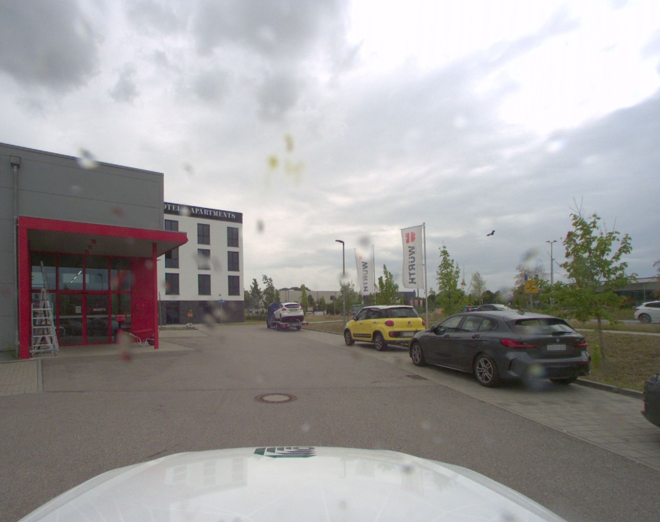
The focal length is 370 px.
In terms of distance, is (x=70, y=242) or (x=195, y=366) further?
(x=70, y=242)

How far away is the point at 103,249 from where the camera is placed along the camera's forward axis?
14385 millimetres

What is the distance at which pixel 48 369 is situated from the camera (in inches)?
325

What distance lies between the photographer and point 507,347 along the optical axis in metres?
7.00

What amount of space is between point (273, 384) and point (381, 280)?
19.8 metres

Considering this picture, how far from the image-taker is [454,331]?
8.49 m

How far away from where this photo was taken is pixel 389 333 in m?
12.8

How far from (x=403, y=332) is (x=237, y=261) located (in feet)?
126

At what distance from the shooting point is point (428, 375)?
838 cm

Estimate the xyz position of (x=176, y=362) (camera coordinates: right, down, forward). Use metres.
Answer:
(-4.39, 2.82, 9.80)

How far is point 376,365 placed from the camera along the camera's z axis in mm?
9653

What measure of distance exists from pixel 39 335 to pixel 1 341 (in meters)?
1.21

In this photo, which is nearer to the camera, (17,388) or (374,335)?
(17,388)

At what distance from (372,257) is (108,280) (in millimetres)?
20229

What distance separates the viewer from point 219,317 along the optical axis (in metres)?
45.5

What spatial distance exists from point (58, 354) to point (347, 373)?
386 inches

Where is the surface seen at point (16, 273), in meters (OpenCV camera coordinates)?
(-9.85, 0.33, 10.45)

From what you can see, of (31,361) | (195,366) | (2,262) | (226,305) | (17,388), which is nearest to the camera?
(17,388)

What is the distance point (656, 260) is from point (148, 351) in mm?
46205

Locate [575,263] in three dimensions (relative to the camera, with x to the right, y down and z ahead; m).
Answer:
(7.75, 0.17, 13.17)

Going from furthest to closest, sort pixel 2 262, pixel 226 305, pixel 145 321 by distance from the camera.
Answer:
pixel 226 305 → pixel 145 321 → pixel 2 262

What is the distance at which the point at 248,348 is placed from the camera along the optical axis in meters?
13.3
